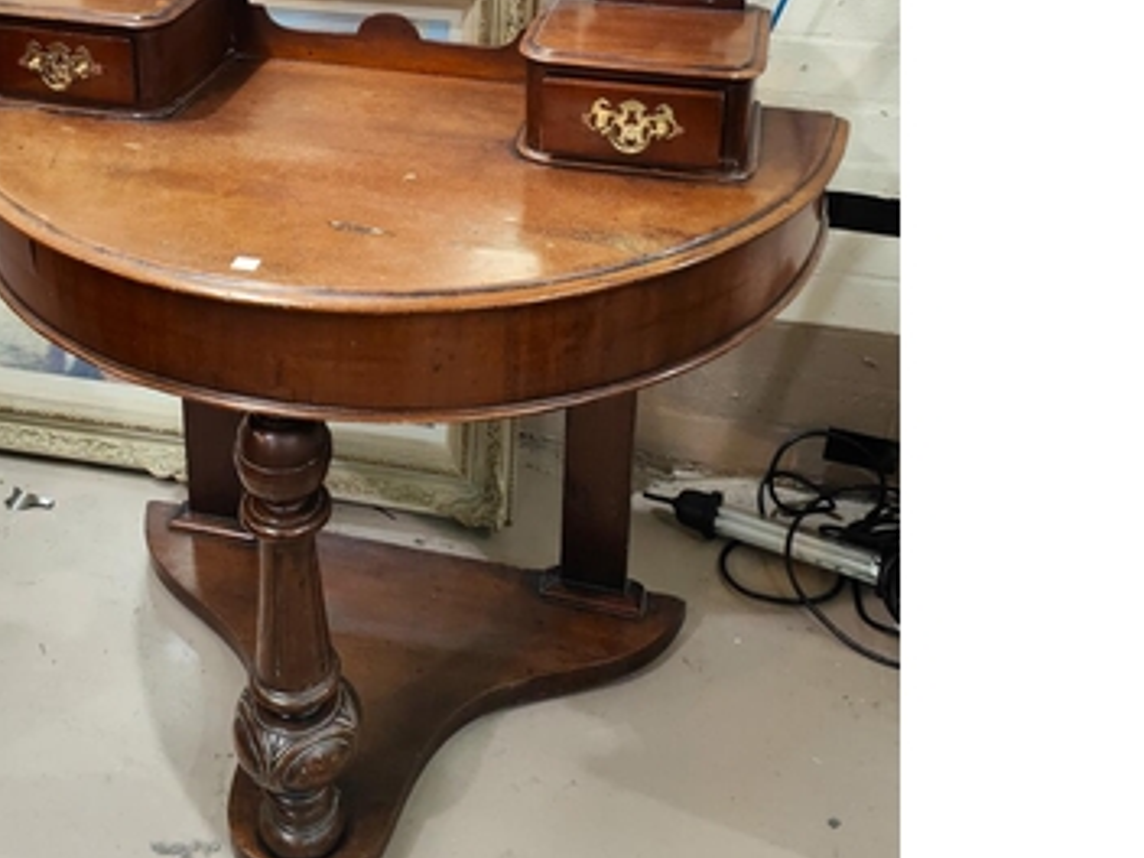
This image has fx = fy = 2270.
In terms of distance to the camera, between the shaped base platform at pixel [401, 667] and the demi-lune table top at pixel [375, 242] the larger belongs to the shaped base platform.
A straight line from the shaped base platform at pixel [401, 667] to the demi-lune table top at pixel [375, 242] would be 84.5 centimeters long.
